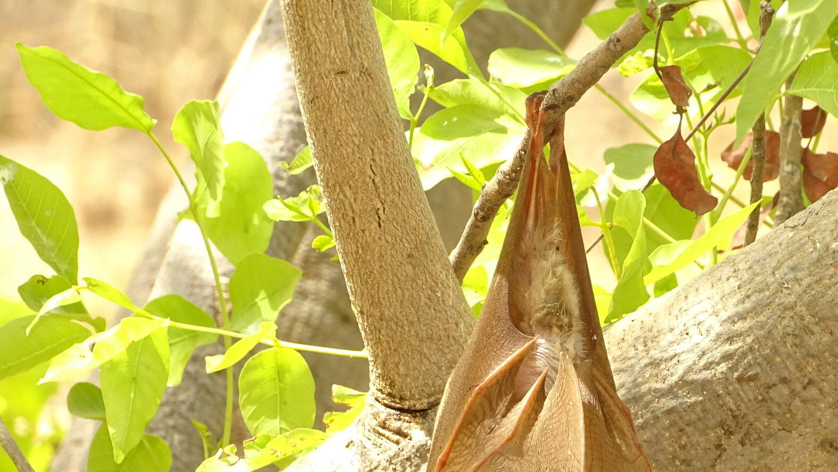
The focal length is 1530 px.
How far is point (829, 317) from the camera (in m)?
0.52
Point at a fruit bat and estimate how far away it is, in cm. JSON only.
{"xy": [534, 450], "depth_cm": 51.8}
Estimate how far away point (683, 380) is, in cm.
53.5
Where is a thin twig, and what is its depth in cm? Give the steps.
Pixel: (553, 116)
Endpoints: (450, 263), (670, 6)
Size in the image = sqrt((670 - 450)^2 + (263 - 6)^2) = 338 px
Physical size: about 11.2 cm
Depth = focal length * physical size / size in the image = 1530 * 11.2 / 338 = 50.7 cm
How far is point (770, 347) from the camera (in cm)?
52.2
